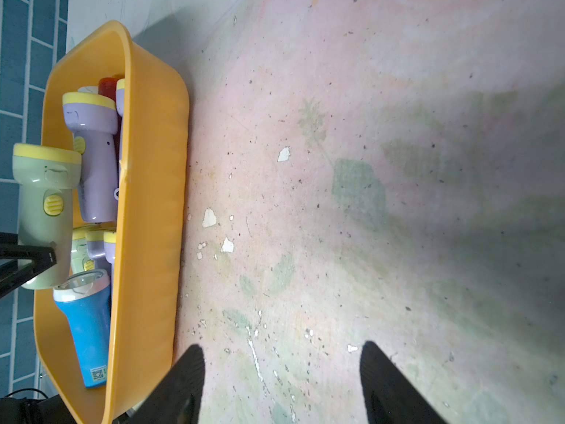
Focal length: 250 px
How far laterally do the gripper fingers have to travel to be aligned with the pale green flashlight located at 41,212 (m)? No need to be exact. The lateral offset of the pale green flashlight located at 41,212 from the gripper fingertips is 0.21 m left.
How far is the pale green flashlight located at 41,212 from where the picture was taken (m)? No need to be exact. Seen from the camera, the pale green flashlight located at 41,212 lies at a depth of 0.22 m.
